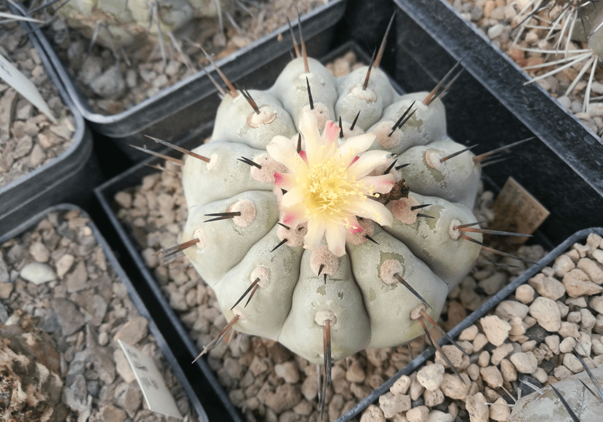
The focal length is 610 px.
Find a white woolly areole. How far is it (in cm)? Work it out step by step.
Position in the image: (266, 168)
Opposite edges: (249, 166), (286, 170)
Size in the image = √((286 − 249)² + (170 − 166)²) = 37 px
Real size ≈ 1.3 cm
Distance from the camera = focal length × real size ÷ size in the image = 610 × 1.3 ÷ 37 = 21.4 cm
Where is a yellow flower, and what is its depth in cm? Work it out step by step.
Position in the image: (330, 183)
Opposite edges: (301, 116), (355, 231)
Size in the image = √((355 − 301)² + (231 − 116)²) = 127 px
Real size ≈ 3.7 cm
Distance from the camera = focal length × real size ÷ size in the image = 610 × 3.7 ÷ 127 = 17.8 cm
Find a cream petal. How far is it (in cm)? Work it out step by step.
Position in the image: (310, 137)
Opposite edges: (306, 111), (315, 163)
Size in the image = √((315 − 306)² + (163 − 111)²) = 53 px
Real size ≈ 1.6 cm
Distance from the camera = focal length × real size ÷ size in the image = 610 × 1.6 ÷ 53 = 18.4 cm
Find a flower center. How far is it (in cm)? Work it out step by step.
Position in the image: (330, 190)
Opposite edges: (308, 218), (346, 167)
Size in the image = √((346 − 308)² + (218 − 167)²) = 64 px
Real size ≈ 1.8 cm
Distance from the camera = focal length × real size ÷ size in the image = 610 × 1.8 ÷ 64 = 17.2 cm
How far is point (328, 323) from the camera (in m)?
0.193
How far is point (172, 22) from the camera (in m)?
0.291
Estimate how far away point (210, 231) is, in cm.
20.0
